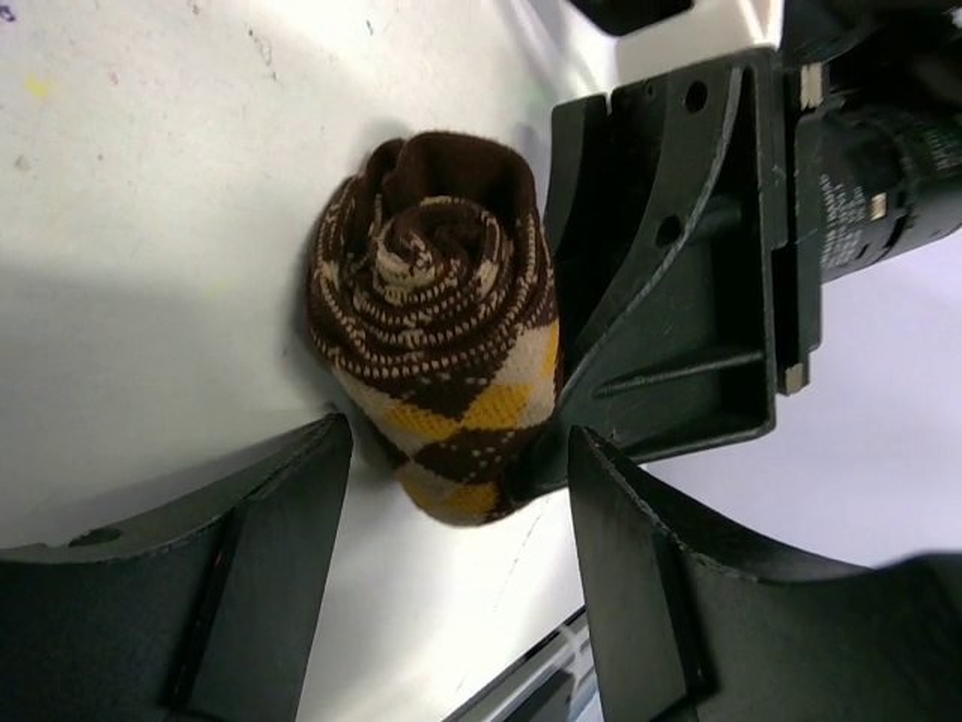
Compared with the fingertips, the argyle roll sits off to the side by 0.3 cm left.
